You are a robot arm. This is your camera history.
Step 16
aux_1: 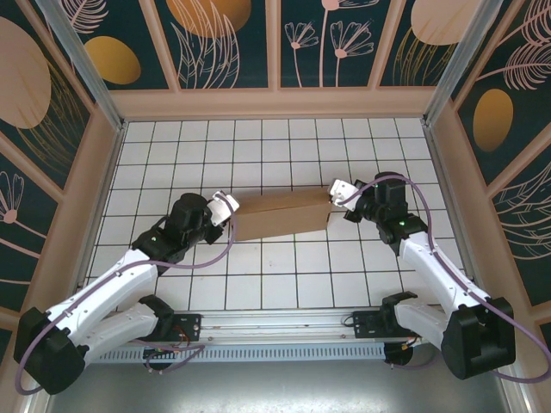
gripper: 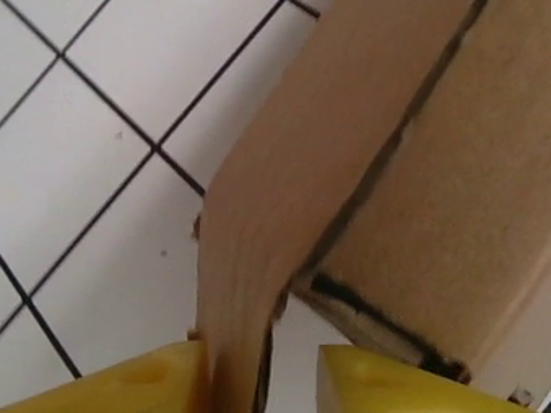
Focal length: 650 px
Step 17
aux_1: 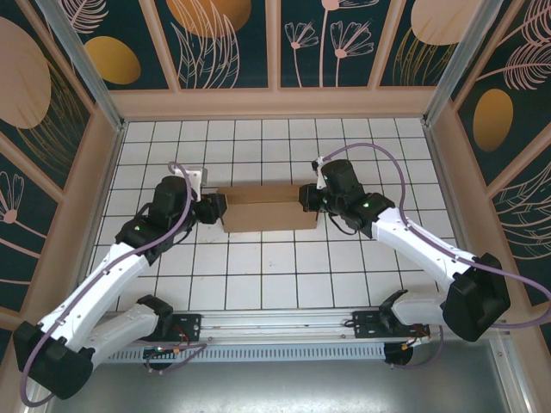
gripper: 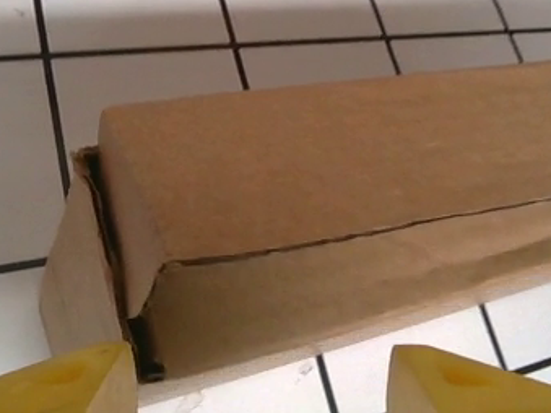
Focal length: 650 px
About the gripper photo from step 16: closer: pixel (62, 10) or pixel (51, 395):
pixel (51, 395)
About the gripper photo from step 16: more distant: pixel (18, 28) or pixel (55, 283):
pixel (18, 28)
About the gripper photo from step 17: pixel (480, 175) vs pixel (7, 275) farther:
pixel (7, 275)
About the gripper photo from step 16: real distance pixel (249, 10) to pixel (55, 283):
16.7cm
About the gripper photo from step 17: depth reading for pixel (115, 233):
13.8cm
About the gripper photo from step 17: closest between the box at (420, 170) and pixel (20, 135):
the box at (420, 170)
